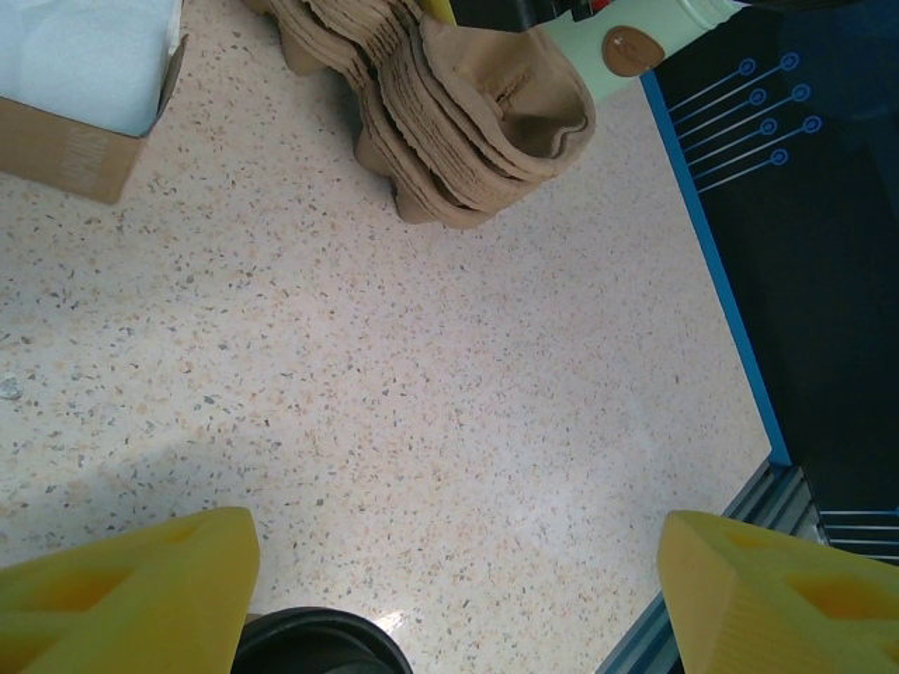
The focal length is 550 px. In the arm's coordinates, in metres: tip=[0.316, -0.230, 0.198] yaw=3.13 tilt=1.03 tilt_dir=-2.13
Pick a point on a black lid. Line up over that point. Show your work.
Black lid: at (316, 645)
Spot straight below the gripper: (169, 531)
Offset right in the picture ≈ 0.021 m
Offset up in the picture ≈ -0.031 m
Picture right, in the arm's axes = (cos(yaw), sin(yaw)) = (cos(3.13), sin(3.13)) = (-1.000, 0.012)
Picture up, in the arm's axes = (-sin(yaw), cos(yaw)) = (-0.012, -1.000)
Move = offset right * picture right + offset up * picture up = 0.021 * (-1.000, 0.012) + (-0.031) * (-0.012, -1.000) = (-0.021, 0.031) m
Goal = tip + move = (0.316, -0.230) + (-0.021, 0.031) = (0.295, -0.199) m
Length of the move = sqrt((-0.021)^2 + 0.031^2) = 0.037 m
Already lined up (within 0.02 m)? 0.037 >= 0.02, so no
